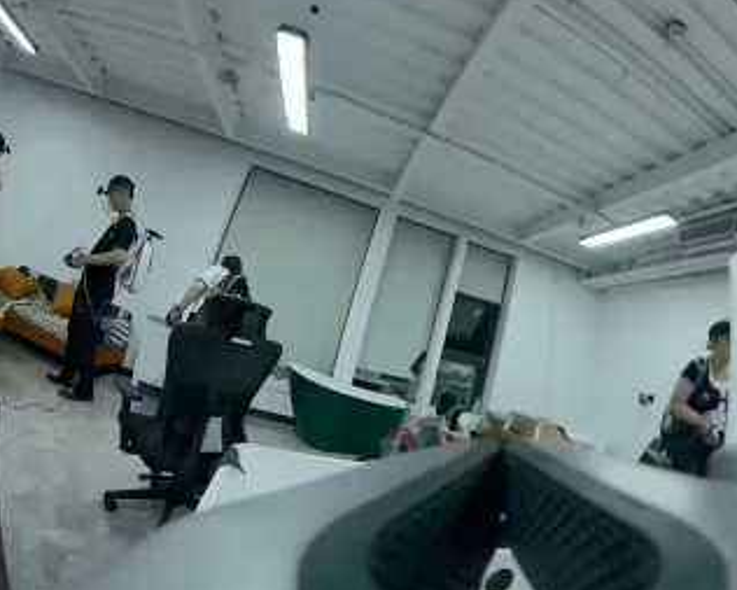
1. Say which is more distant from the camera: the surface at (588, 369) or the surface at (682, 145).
The surface at (588, 369)
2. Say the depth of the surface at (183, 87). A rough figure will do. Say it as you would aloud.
Three hundred thirty-one centimetres
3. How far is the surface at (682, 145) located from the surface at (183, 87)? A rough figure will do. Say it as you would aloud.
Four hundred fifty-five centimetres
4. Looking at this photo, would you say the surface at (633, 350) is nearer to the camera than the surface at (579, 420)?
Yep
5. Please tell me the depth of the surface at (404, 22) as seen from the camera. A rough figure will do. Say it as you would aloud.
One hundred seventy-four centimetres
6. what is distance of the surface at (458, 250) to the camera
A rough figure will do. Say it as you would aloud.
Four hundred eighteen centimetres
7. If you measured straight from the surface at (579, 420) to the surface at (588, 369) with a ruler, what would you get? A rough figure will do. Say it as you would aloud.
Seventy-four centimetres
